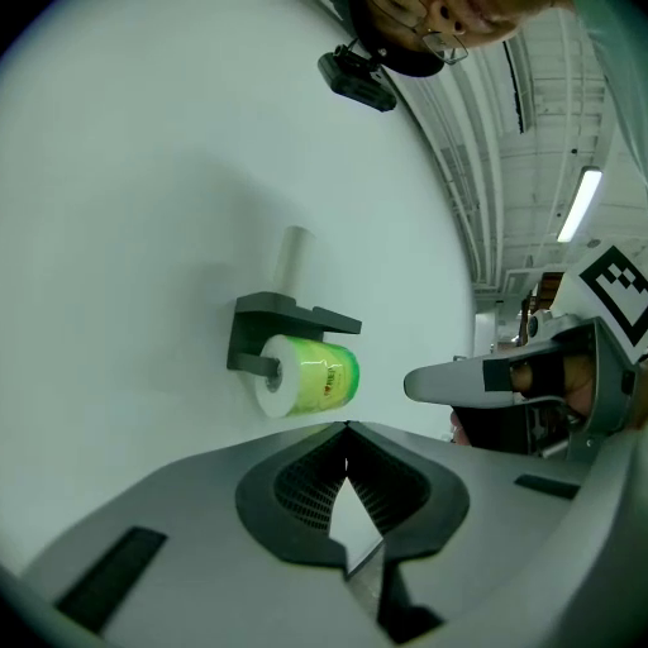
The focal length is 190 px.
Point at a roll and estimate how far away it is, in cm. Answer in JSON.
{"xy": [309, 375], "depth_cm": 19.2}
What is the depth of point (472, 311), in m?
2.84
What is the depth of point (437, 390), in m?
0.09
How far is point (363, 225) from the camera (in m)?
0.46
